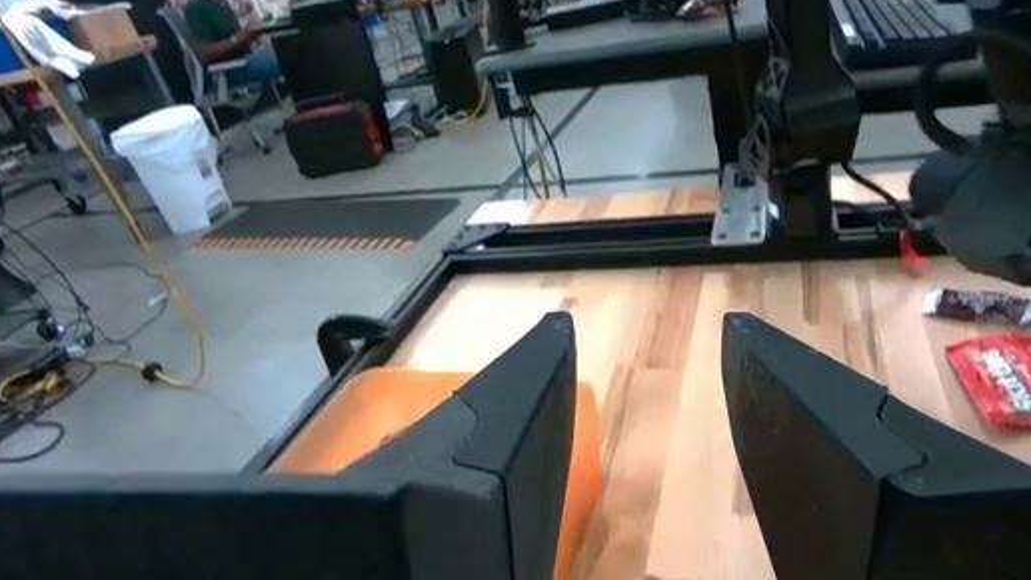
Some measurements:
[request] To reach the white bin near x=166, y=143, does the keyboard near x=894, y=31 need to go left or right, judging by the image?
[reply] left
[request] For grasp planning: is the width of the white bin near x=166, y=143 less than 34 centimetres?
[reply] no
[request] Judging by depth from the camera, is the white bin near x=166, y=143 closer or farther than the keyboard near x=894, y=31?
[reply] farther
